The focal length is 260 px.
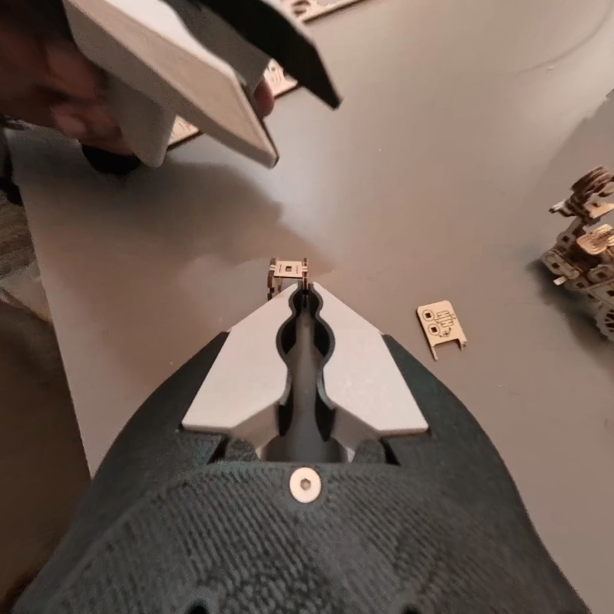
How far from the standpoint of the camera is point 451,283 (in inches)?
6.55

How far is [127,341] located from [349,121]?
0.221 m

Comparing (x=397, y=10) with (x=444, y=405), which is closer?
(x=444, y=405)

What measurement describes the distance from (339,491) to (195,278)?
0.146m

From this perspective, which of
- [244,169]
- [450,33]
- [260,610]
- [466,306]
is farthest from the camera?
[450,33]

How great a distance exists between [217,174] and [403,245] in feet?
0.456

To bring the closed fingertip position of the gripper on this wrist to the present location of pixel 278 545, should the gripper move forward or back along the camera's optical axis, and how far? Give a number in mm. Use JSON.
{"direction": "back", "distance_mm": 110}

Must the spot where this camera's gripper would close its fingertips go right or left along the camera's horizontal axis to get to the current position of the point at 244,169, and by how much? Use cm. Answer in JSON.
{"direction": "left", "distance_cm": 4.5}

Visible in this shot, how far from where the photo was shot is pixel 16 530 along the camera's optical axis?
0.392 feet

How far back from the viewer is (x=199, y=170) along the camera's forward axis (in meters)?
0.184

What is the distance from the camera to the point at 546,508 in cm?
13.2

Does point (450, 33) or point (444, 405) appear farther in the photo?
point (450, 33)

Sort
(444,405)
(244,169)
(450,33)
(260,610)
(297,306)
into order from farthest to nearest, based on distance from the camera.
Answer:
(450,33)
(244,169)
(297,306)
(444,405)
(260,610)

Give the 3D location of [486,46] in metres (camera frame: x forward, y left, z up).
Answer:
(0.231, -0.161, 0.233)

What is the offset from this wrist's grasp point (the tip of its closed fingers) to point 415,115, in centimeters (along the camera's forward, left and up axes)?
(5.3, -8.7, 13.9)

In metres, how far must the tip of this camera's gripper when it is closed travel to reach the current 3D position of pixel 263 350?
0.073

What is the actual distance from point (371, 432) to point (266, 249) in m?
0.133

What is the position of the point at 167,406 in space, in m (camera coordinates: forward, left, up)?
(0.069, 0.037, -0.027)

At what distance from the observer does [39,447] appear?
134 mm

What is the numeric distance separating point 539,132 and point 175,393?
1.001 feet

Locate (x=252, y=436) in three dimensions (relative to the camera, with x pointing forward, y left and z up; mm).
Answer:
(67, 14, -34)

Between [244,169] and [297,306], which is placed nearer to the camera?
[297,306]

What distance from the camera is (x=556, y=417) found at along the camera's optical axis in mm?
145

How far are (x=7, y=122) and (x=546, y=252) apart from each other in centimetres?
37.1

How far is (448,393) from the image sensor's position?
0.073 meters

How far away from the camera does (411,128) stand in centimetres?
20.2

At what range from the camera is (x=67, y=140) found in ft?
0.614
